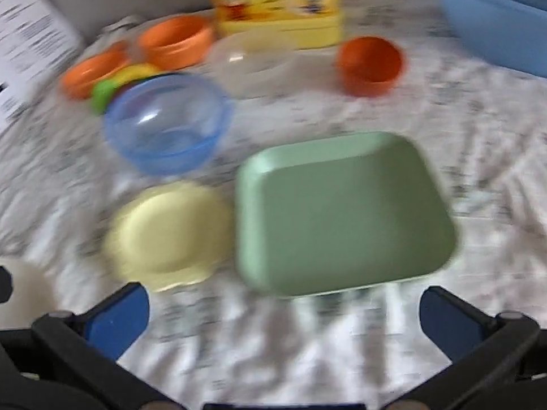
the orange round container near [369, 63] span across ... 0.063m.
depth of the orange round container near [369, 63] ... 0.392m.
front-most of the square green plate, the orange cup near [80, 80] ... The square green plate.
